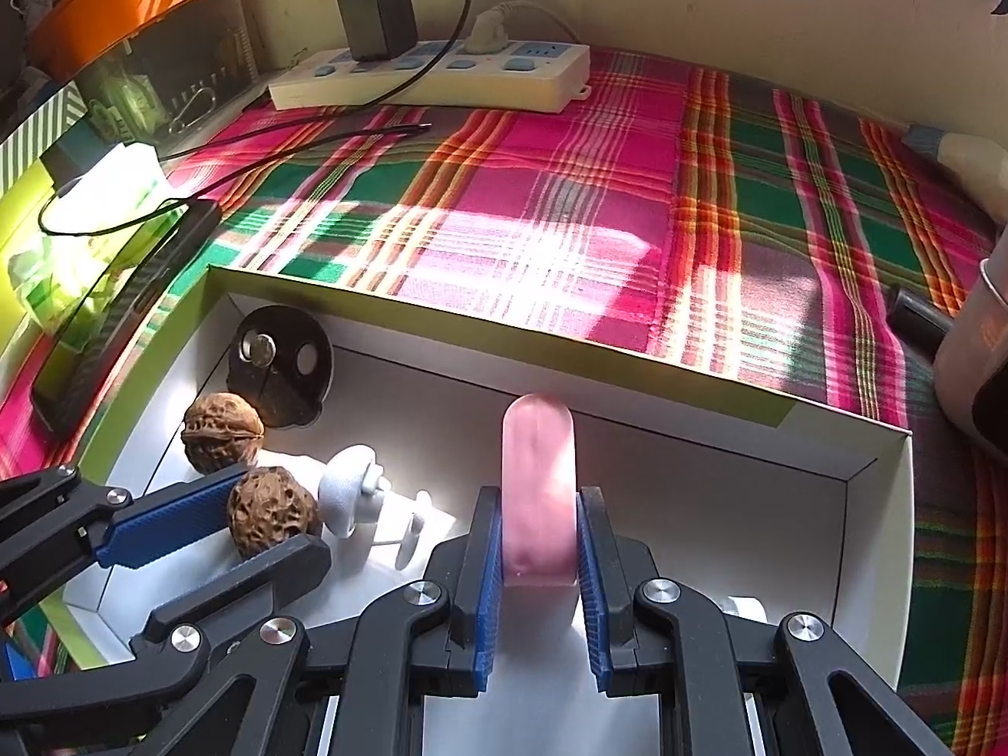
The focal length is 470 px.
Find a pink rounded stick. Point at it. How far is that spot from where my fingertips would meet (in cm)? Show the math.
Where the fingertips would meet: pixel (538, 513), depth ≈ 12.9 cm
Pink rounded stick: pixel (540, 451), depth ≈ 11.5 cm
Forward = object depth − fingertip depth = 11.5 − 12.9 = -1.4 cm
Right of the fingertips ≈ 0.0 cm
Down from the fingertips ≈ -2.0 cm
Total distance = √(forward² + right² + down²) = √((-1.4)² + 0.0² + (-2.0)²) = 2.4 cm
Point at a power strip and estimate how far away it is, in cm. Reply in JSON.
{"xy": [527, 74], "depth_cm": 24.0}
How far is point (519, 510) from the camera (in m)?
0.107
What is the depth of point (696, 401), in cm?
11.9
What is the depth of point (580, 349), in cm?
11.9
